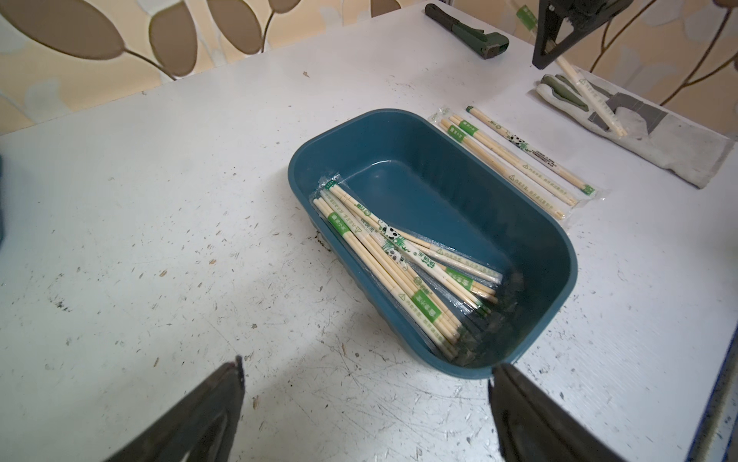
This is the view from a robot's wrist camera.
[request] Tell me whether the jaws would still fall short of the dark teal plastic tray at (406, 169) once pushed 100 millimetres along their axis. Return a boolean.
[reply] True
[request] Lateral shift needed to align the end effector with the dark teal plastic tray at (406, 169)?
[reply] About 4.9 centimetres right, I think.
